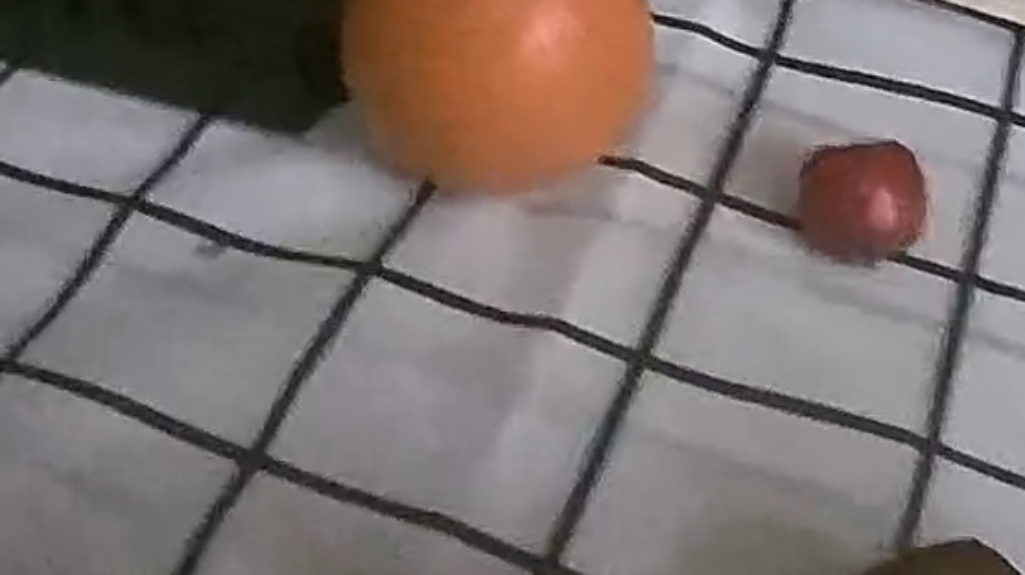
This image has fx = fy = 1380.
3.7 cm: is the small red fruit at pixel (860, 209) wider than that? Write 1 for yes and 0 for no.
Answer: 0
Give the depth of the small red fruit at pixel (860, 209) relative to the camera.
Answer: 218 mm
